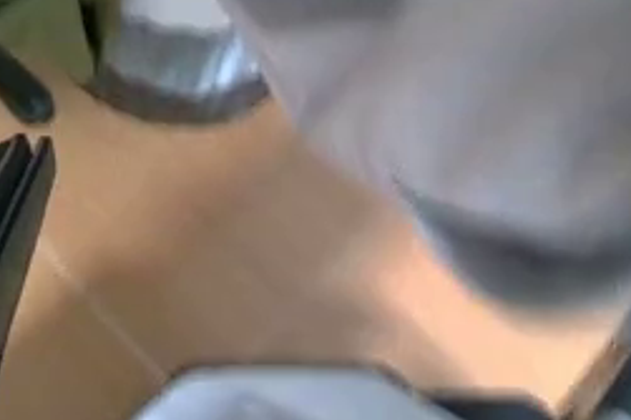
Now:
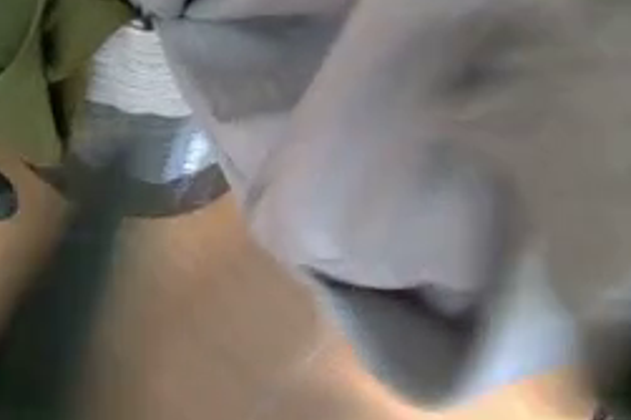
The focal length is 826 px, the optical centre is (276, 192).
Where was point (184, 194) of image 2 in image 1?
[220, 103]
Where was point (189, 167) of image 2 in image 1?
[223, 77]
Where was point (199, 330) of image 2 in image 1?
[231, 237]
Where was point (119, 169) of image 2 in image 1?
[152, 79]
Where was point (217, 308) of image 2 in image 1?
[248, 215]
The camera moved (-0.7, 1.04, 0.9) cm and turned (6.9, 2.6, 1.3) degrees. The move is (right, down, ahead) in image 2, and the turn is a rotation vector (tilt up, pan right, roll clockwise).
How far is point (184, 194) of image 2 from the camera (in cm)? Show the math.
Same point in image 1: (220, 103)
Lens distortion: small
With the camera's turn undone = (220, 103) rotated by (-6.9, -2.6, -1.3) degrees = (182, 204)
Disparity in y = 204 − 194 = 10 px
Pixels from centre = 204 − 192 = 12 px
Depth = (focal length × move down − pixels from centre × move ahead) ÷ disparity = (826 × 1.04 − 12 × 0.9) ÷ 10 = (859.04 − 10.8) ÷ 10 = 848.24 ÷ 10 = 84.8 cm
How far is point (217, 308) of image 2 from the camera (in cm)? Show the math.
Same point in image 1: (248, 215)
Lens distortion: small
With the camera's turn undone = (248, 215) rotated by (-6.9, -2.6, -1.3) degrees = (212, 317)
Disparity in y = 317 − 308 = 9 px, too small to triangulate
Depth by eye ≈ 87.3 cm
